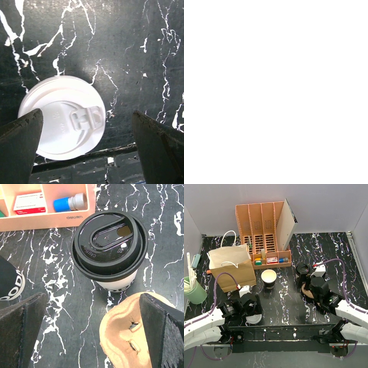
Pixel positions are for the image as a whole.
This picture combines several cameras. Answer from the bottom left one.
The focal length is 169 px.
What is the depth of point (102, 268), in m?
0.174
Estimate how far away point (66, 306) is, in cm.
29.1
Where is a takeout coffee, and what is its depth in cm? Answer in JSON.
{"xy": [110, 257], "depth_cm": 17.2}
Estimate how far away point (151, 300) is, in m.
0.121
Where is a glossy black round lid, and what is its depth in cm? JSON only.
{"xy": [106, 240], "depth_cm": 18.0}
